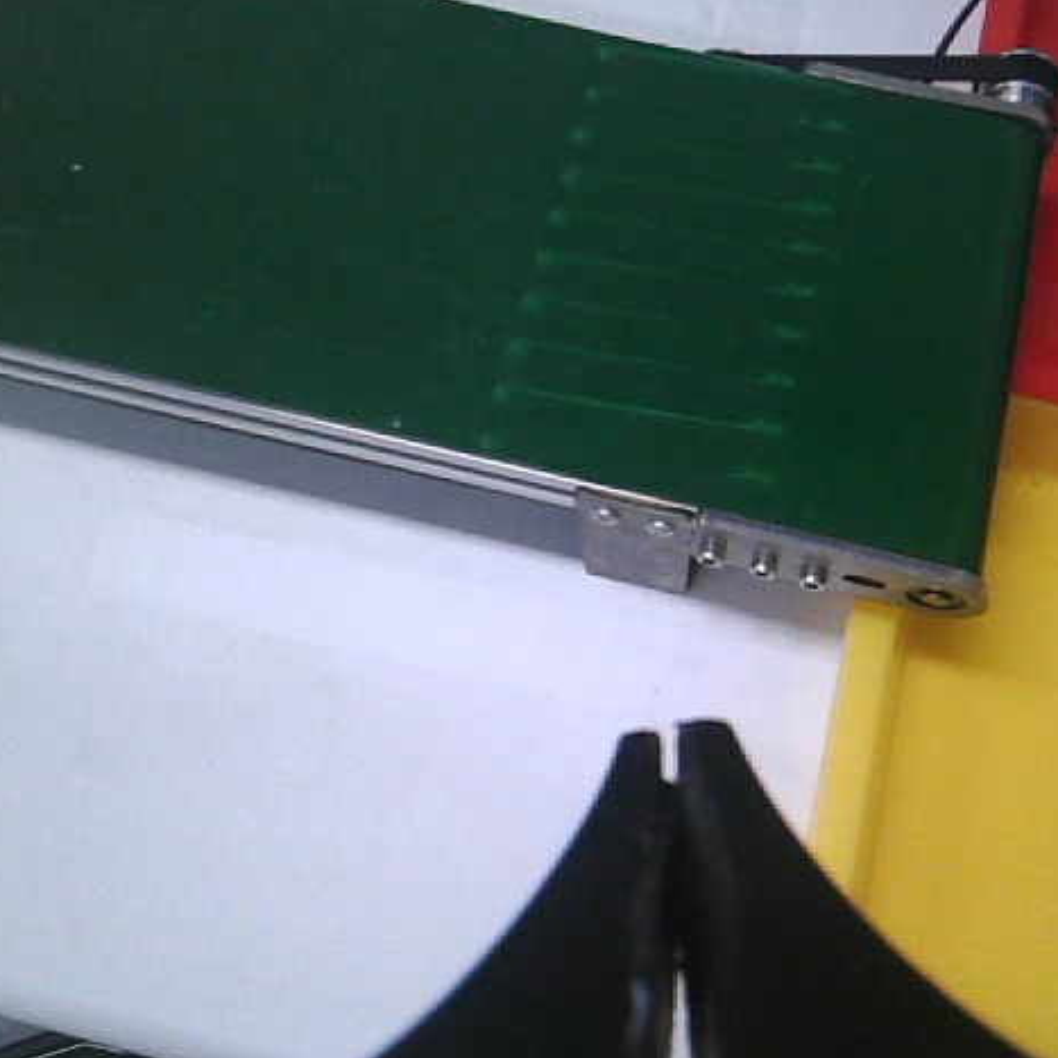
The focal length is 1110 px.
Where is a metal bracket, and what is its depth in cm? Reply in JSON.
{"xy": [635, 538], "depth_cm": 31.7}
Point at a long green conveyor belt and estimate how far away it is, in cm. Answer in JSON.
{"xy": [676, 293], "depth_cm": 32.1}
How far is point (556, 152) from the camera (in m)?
0.337
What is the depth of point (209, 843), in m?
0.333
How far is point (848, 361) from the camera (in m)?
0.315
